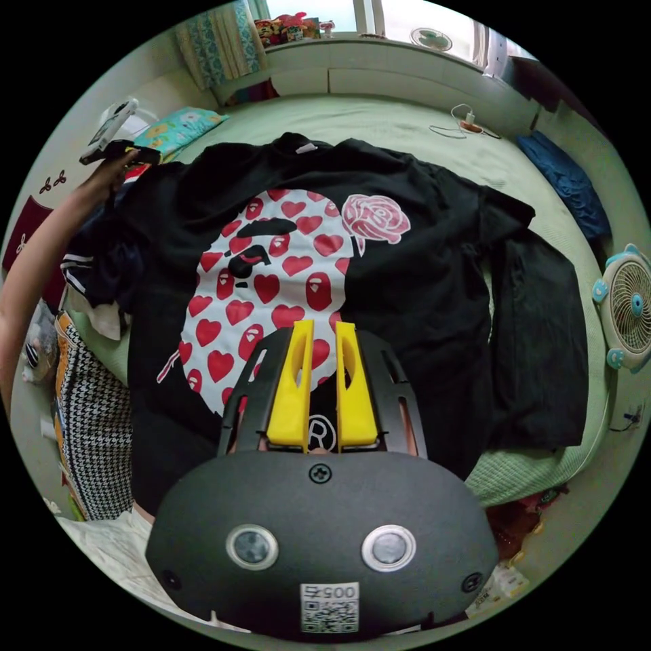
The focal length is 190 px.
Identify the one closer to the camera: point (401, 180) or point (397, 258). The closer one is point (397, 258).
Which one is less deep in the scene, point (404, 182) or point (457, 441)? That would be point (457, 441).
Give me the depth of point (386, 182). It's about 25.2 centimetres away.
